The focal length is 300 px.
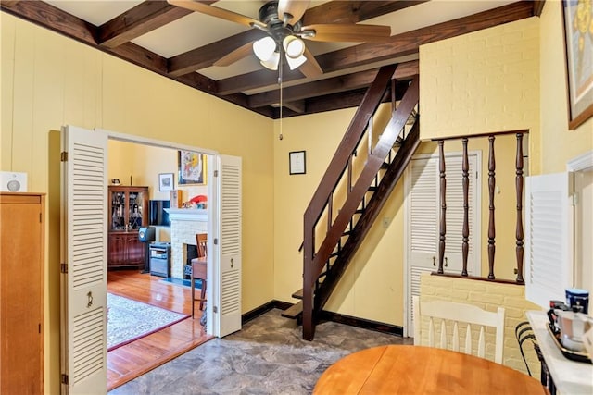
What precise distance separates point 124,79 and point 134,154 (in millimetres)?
5131

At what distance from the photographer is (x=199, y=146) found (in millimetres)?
3289

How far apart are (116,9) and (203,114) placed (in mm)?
1305

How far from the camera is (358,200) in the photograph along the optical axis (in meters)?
2.99

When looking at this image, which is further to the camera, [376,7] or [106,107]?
[106,107]

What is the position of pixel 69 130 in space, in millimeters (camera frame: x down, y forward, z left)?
(-476, 2113, 1616)

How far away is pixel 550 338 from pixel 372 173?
189cm

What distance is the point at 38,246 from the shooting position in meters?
1.89

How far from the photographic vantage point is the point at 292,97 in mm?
3521

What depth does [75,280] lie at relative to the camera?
214cm

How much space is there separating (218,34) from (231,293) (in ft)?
9.04

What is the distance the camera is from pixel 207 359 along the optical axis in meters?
2.95

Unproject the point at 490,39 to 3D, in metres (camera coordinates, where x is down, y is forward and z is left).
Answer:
(-1.16, 2.17, -1.42)

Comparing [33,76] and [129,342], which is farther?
[129,342]

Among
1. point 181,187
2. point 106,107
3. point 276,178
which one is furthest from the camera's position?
point 181,187

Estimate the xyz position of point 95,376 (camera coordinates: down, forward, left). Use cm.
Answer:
(138, 229, 155)

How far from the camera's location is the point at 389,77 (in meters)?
2.94

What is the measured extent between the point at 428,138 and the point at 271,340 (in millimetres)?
2668

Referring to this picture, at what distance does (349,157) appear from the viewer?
3.04 metres

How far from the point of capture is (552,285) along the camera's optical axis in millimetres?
1589

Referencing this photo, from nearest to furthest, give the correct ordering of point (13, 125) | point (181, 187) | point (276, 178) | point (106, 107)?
point (13, 125)
point (106, 107)
point (276, 178)
point (181, 187)

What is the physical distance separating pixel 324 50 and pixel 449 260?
2.68m
